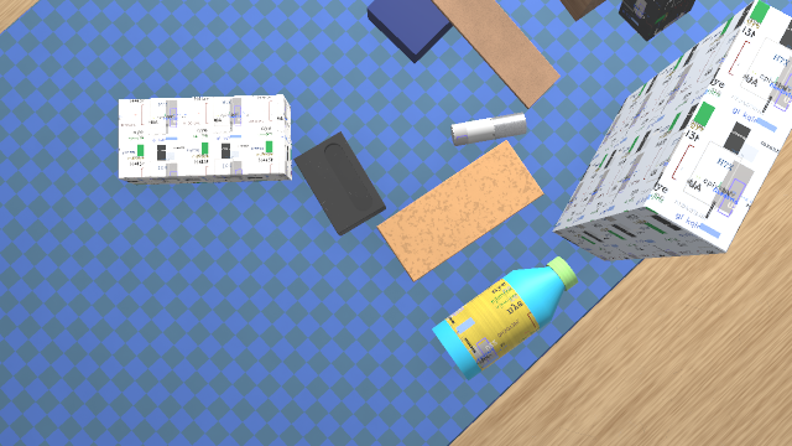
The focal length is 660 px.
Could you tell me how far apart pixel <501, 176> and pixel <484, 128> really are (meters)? 0.049 m
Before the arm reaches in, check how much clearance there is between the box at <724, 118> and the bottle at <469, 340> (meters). 0.022 m
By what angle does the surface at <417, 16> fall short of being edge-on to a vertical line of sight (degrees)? 90°
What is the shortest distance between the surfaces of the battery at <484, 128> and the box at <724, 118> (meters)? 0.069 m
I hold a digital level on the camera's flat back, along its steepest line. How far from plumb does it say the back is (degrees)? 85°
